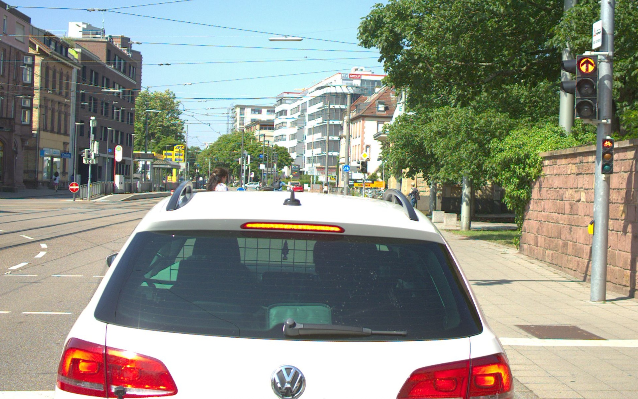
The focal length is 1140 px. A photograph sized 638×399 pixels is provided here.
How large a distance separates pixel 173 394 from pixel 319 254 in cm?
67

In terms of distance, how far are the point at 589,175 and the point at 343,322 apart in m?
15.3

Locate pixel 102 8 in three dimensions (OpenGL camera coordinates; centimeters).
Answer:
(-515, 446, -2735)

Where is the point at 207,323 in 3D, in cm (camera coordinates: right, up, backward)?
(-37, -43, -381)

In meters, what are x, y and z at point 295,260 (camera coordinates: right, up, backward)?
(-0.07, -0.22, -3.87)

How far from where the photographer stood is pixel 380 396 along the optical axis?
11.8 ft

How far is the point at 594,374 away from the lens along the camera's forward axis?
345 inches

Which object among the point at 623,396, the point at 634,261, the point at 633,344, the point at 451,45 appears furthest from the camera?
the point at 451,45

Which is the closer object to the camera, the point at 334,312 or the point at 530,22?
the point at 334,312

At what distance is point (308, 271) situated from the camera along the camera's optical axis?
3.77 meters

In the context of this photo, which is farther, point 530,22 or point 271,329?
point 530,22

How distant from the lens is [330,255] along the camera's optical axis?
12.7 ft

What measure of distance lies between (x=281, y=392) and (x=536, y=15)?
76.1 ft

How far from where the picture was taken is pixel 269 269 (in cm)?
384

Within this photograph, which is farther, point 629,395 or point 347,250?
point 629,395

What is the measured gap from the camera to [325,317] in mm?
3720

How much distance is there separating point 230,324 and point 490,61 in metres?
26.4

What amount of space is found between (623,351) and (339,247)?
22.6 ft

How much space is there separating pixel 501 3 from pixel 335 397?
2093cm

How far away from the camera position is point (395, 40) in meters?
27.4

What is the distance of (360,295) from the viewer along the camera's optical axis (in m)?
3.75

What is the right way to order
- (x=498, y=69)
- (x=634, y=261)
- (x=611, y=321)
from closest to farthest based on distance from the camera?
(x=611, y=321) → (x=634, y=261) → (x=498, y=69)

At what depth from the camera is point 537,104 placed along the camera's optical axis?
134ft
